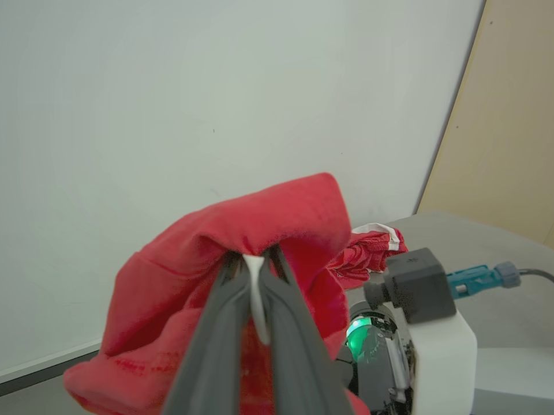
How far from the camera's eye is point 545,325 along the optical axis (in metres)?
0.56

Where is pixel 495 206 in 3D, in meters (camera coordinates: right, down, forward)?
(0.963, -0.004, 1.333)

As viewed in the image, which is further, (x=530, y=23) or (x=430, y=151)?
(x=430, y=151)

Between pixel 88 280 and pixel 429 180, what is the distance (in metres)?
1.57

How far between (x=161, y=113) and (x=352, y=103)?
673 mm

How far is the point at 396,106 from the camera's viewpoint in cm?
119.0

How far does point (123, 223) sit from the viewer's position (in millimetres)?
592

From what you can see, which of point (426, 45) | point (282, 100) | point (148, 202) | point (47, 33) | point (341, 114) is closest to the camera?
point (47, 33)

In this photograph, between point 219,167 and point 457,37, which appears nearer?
point 219,167

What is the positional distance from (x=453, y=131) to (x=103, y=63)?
4.822 ft

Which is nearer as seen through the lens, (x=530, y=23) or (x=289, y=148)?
(x=289, y=148)

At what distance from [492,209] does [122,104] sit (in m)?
1.52

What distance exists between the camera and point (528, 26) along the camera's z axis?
3.692ft

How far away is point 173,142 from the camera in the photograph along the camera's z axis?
60.8 cm

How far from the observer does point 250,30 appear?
0.64 m

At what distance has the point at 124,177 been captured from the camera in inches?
22.02

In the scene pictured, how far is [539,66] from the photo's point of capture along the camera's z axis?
1129 millimetres

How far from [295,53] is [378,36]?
38.5 centimetres

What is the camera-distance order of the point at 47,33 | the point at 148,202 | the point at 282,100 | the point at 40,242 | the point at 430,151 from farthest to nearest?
the point at 430,151, the point at 282,100, the point at 148,202, the point at 40,242, the point at 47,33

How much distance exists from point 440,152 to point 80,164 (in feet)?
5.01

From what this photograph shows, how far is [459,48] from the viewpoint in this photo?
4.549 ft

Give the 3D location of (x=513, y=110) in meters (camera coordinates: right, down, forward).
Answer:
(0.969, -0.401, 1.218)

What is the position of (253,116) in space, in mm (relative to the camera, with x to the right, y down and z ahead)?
(-64, -238, 729)
